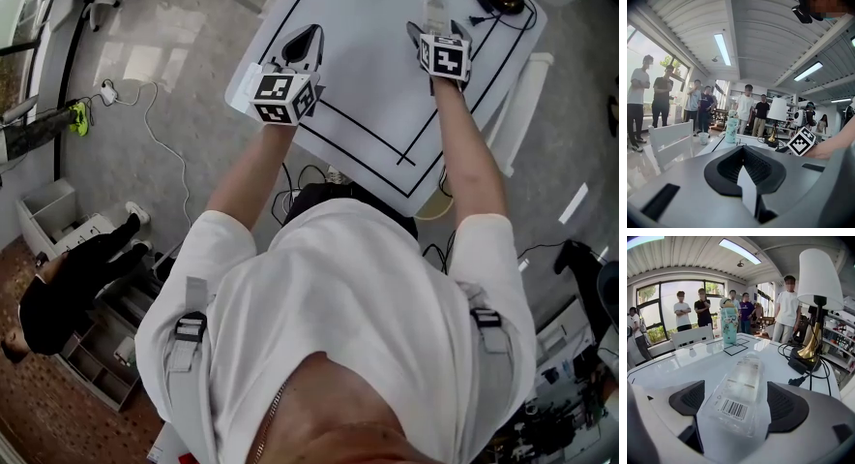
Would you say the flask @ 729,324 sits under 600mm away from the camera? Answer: Yes.
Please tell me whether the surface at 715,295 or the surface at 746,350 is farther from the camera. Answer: The surface at 715,295.
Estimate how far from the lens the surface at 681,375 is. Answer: Approx. 159mm.
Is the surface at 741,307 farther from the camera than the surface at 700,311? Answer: Yes.
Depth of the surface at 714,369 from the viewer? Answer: Approx. 201mm.
